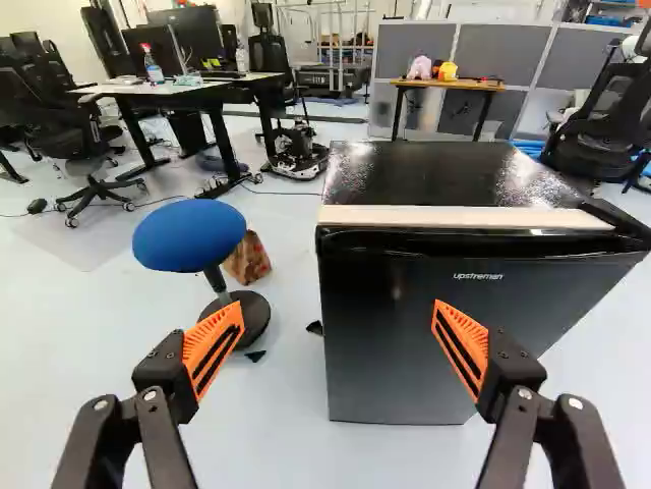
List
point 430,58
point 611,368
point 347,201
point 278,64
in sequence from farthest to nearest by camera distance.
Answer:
point 430,58, point 278,64, point 611,368, point 347,201

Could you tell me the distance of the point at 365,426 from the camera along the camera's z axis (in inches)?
32.42

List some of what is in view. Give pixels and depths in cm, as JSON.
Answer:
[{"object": "dark fridge door", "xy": [408, 306], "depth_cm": 40.0}]

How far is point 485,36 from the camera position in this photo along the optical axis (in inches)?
86.19

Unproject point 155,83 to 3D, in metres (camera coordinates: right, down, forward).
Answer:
(-1.191, -1.131, 1.571)

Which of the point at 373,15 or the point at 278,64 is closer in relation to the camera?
the point at 278,64

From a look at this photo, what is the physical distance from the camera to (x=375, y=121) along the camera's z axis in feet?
10.553

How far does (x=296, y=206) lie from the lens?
1936mm

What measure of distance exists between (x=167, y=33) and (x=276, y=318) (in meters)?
1.887

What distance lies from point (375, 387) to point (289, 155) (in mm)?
2196

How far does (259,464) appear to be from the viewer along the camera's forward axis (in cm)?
74.4

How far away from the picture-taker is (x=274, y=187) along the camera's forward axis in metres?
2.189

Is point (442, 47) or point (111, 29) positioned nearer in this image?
point (442, 47)

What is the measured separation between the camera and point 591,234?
1.043 ft

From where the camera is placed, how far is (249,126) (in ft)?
12.280

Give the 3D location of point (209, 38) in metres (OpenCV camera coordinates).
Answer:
(-0.883, -1.508, 1.660)

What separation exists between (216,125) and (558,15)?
3209 mm

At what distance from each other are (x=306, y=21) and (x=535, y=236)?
23.290 ft
